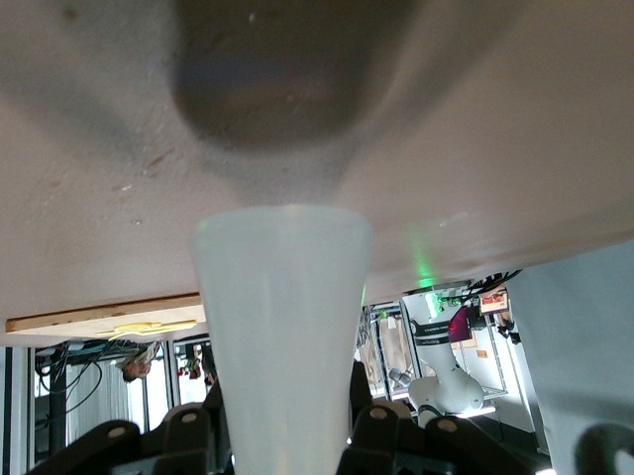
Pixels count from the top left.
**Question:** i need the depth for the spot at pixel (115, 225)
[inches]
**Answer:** 8.5in

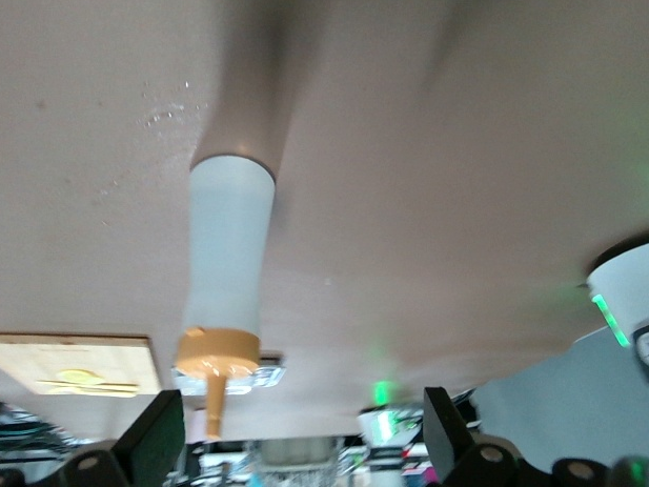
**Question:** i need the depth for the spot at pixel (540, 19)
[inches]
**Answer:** 9.4in

